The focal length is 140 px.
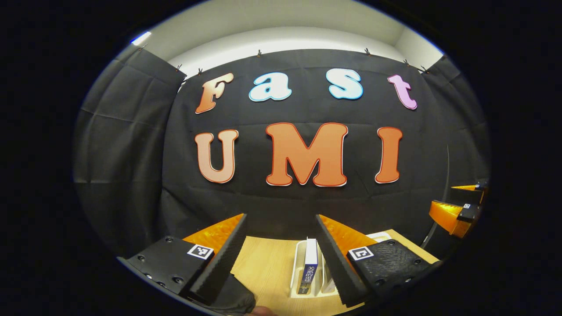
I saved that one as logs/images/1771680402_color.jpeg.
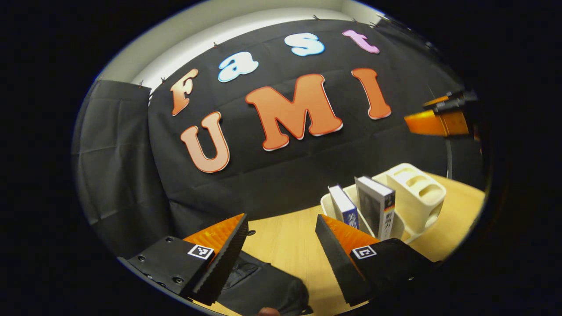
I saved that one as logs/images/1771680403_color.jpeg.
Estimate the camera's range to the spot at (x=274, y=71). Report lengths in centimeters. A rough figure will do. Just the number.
54
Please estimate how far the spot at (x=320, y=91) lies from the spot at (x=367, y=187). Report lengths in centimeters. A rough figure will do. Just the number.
47
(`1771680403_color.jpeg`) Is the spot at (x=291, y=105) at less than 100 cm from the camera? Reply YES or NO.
YES
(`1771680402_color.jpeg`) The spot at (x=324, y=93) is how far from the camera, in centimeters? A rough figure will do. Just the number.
59
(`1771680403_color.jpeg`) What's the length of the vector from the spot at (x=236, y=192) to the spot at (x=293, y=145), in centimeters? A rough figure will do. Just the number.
42
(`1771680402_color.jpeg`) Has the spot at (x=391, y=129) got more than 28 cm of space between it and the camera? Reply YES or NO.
YES
